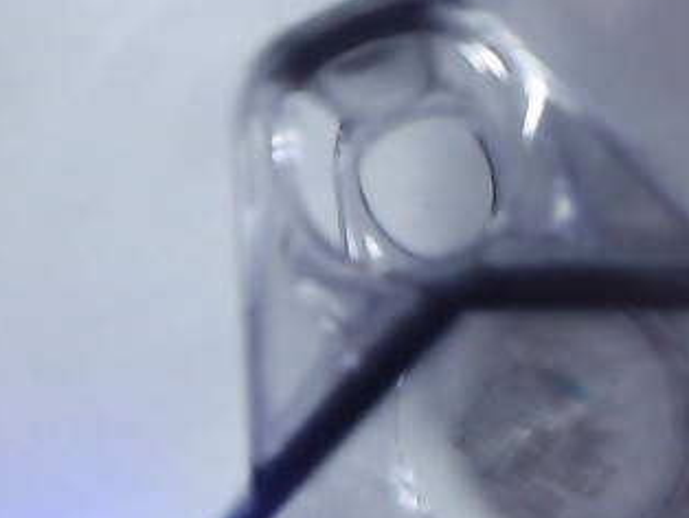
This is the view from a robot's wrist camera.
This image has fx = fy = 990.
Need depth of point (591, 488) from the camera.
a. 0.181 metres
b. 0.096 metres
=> a. 0.181 metres
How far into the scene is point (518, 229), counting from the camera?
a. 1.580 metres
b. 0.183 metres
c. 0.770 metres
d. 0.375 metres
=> b. 0.183 metres
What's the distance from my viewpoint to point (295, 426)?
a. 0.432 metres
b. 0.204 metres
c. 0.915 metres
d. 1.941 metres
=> b. 0.204 metres
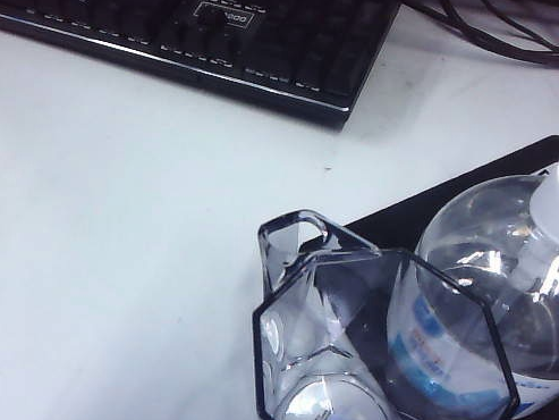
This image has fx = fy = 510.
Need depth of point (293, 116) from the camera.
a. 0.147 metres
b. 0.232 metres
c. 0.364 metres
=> c. 0.364 metres
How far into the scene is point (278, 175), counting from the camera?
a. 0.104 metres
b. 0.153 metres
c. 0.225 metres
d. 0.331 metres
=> d. 0.331 metres
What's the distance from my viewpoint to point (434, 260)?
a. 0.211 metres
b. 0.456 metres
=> a. 0.211 metres
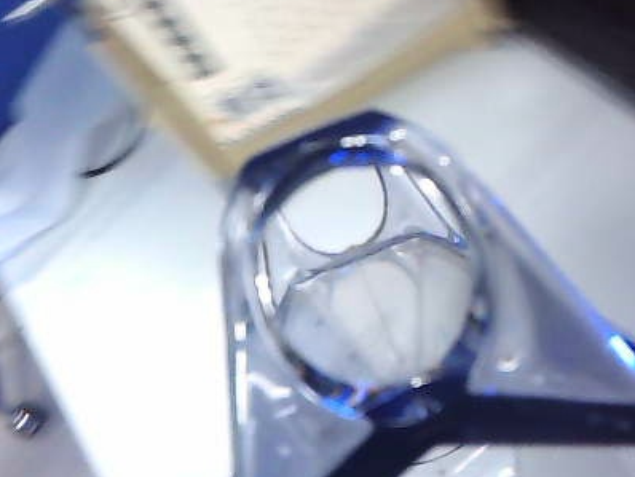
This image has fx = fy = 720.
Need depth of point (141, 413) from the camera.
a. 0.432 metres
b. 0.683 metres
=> a. 0.432 metres
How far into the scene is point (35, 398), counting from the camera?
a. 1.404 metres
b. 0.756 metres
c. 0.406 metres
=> a. 1.404 metres
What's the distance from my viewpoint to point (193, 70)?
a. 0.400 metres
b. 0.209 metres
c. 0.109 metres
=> a. 0.400 metres
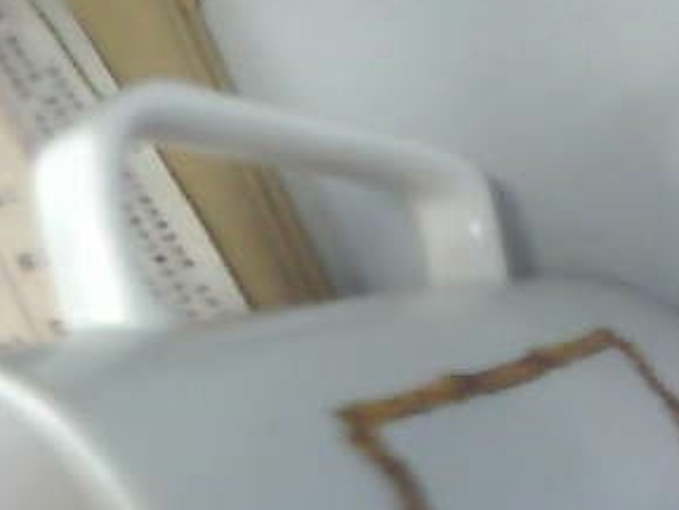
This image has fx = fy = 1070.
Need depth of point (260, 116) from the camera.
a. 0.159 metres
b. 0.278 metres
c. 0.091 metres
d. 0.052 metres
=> a. 0.159 metres
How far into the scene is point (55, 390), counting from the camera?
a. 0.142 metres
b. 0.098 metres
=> b. 0.098 metres
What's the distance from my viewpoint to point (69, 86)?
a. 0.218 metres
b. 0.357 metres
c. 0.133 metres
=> a. 0.218 metres
